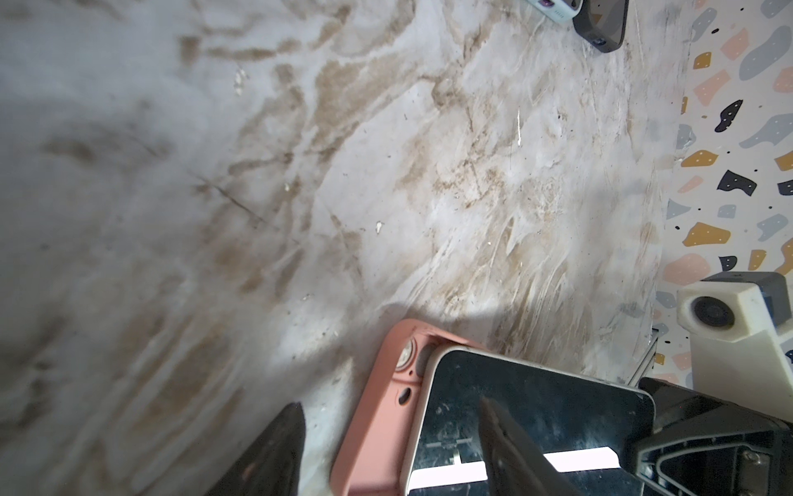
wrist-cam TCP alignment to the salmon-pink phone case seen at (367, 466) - Left 1 cm, down 3 cm
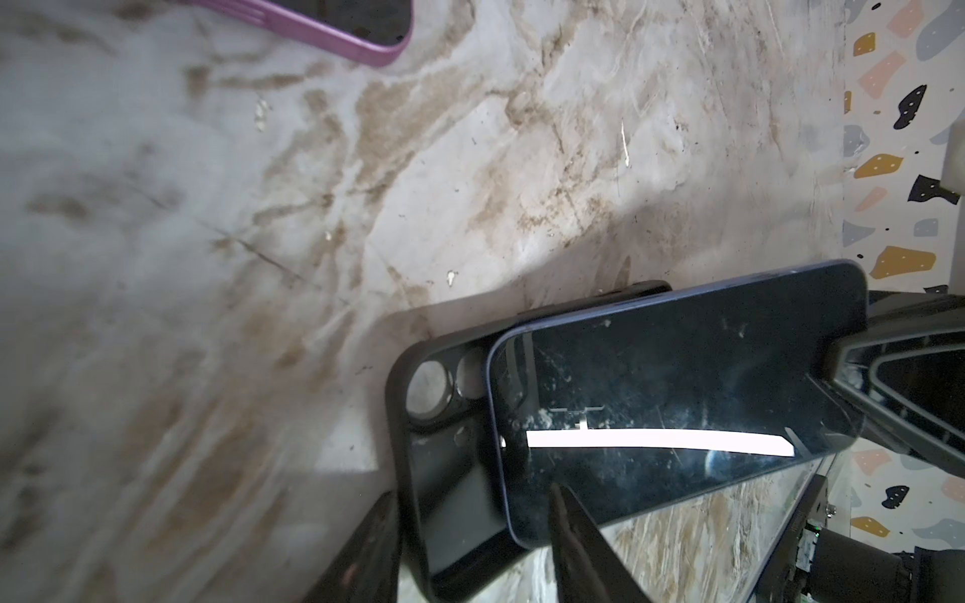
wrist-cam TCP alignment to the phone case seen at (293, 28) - Left 4 cm, up 11 cm
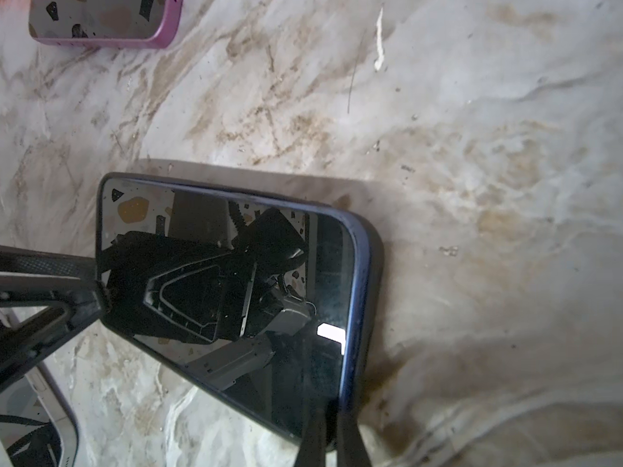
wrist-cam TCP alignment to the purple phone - Left 11 cm, up 12 cm
